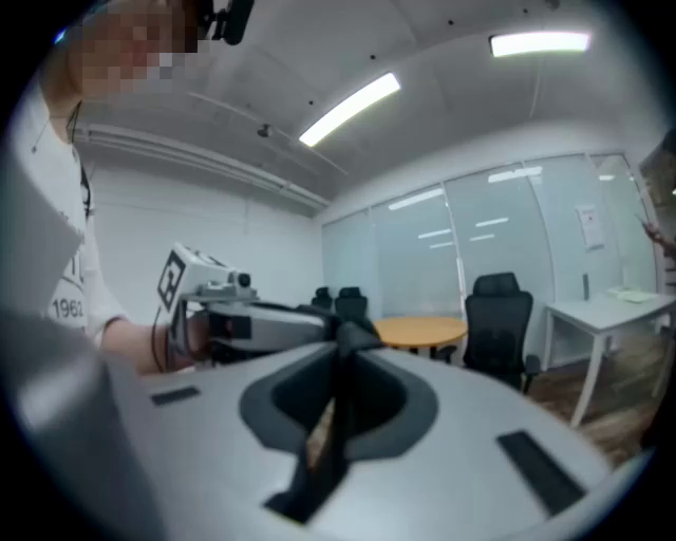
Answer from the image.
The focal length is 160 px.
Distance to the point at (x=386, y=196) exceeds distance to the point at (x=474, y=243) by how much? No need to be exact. Along the optical axis, the point at (x=386, y=196) is offset behind the point at (x=474, y=243) by 0.7 meters.
